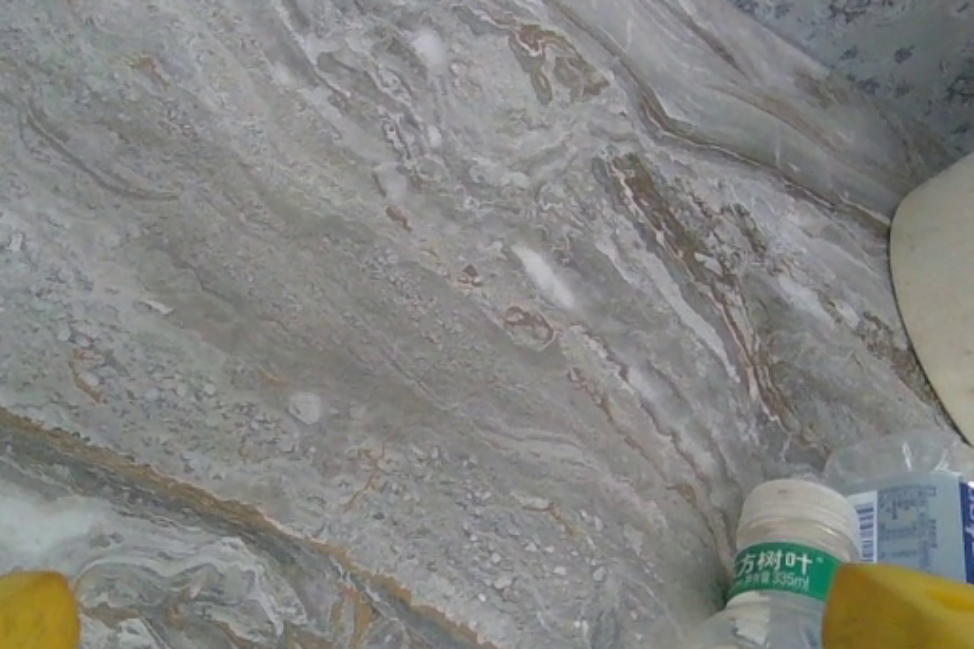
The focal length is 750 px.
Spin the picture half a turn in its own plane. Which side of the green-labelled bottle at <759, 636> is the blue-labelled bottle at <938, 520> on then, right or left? left
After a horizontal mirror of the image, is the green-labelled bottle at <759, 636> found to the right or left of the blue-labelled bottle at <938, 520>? right
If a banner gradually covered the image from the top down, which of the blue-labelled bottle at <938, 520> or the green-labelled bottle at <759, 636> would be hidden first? the blue-labelled bottle
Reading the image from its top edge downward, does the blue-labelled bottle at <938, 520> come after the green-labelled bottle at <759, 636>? no
